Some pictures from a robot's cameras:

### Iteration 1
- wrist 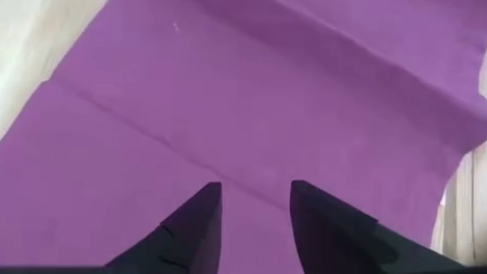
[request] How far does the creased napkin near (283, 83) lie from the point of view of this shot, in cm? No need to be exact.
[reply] 21 cm

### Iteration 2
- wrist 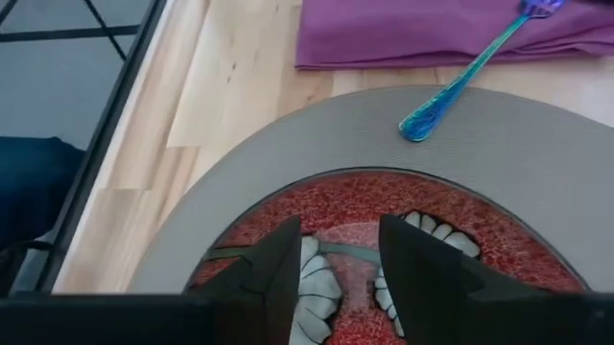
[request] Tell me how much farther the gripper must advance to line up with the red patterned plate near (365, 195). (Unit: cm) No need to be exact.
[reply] 7 cm
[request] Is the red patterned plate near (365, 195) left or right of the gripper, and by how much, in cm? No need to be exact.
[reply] 2 cm right

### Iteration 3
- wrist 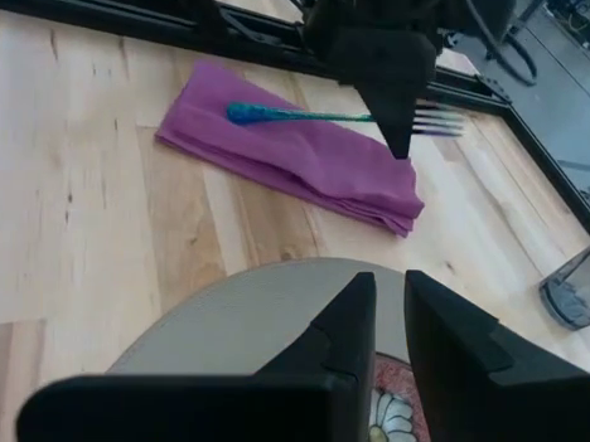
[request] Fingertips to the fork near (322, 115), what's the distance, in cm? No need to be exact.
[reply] 35 cm
